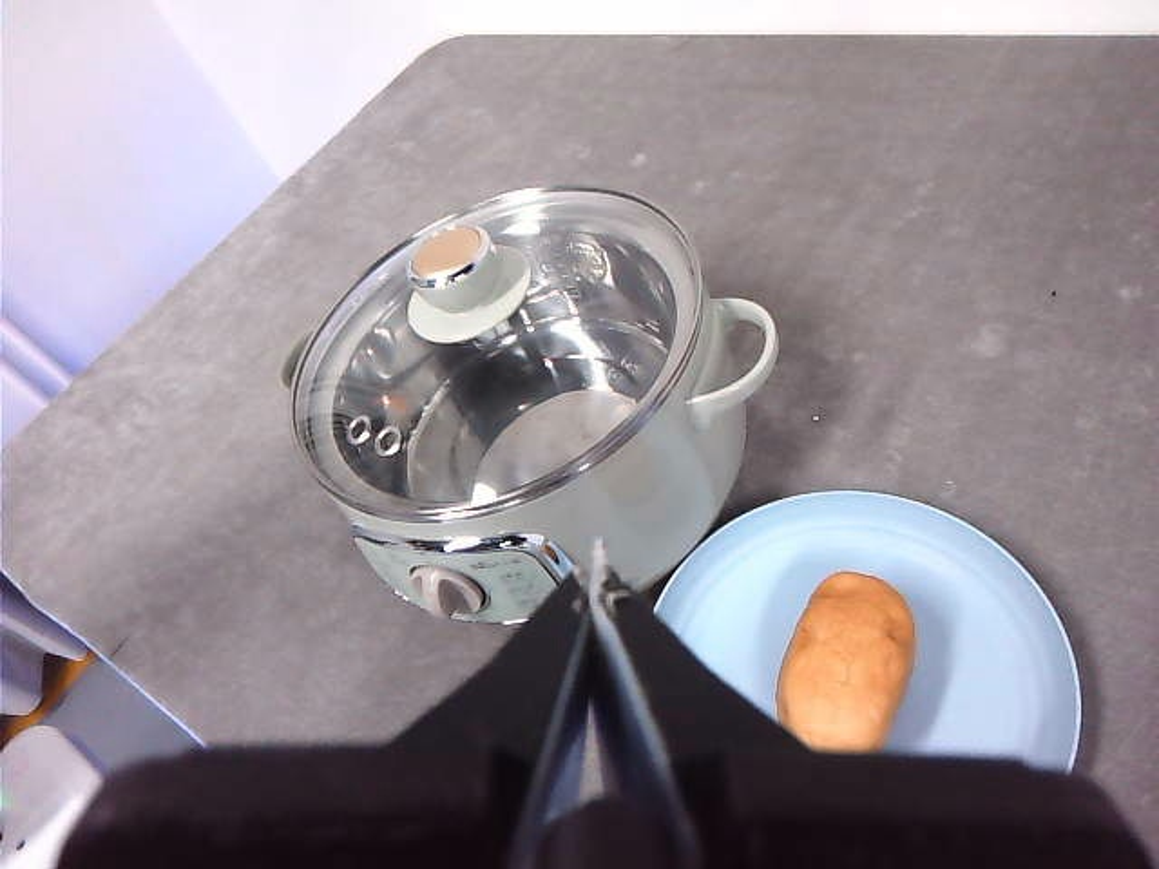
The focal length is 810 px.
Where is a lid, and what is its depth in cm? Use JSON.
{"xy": [513, 343], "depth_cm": 55.0}
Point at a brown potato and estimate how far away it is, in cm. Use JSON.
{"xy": [846, 665], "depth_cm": 35.8}
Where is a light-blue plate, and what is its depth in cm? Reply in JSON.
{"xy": [991, 692], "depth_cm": 38.4}
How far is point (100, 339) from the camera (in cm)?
142.6
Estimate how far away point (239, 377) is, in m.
0.733
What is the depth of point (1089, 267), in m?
0.519
